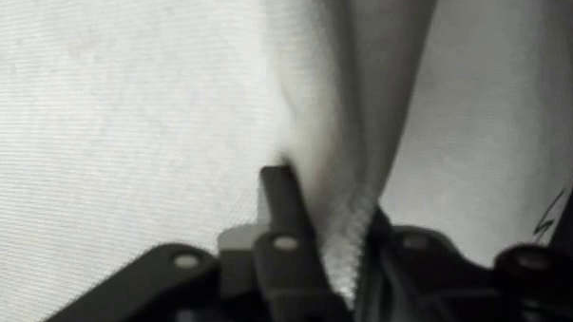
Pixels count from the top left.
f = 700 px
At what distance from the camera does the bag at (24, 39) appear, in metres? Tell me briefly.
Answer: The bag at (24, 39) sits about 0.193 m away.
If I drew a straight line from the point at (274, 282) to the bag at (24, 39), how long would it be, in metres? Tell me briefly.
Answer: My estimate is 0.122 m.
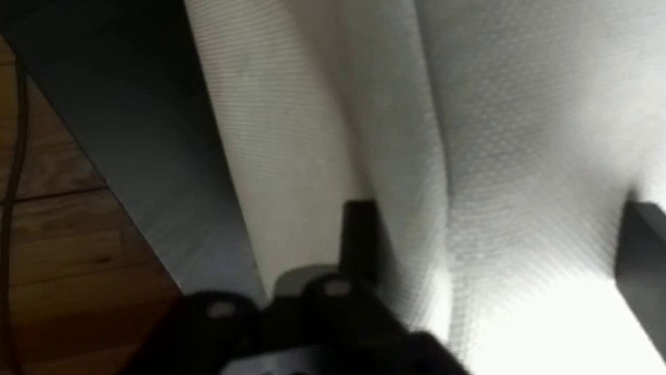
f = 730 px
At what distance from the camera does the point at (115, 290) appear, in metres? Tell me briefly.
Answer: The point at (115, 290) sits about 0.937 m away.
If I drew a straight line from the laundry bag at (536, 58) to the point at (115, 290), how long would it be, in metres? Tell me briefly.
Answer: My estimate is 0.870 m.
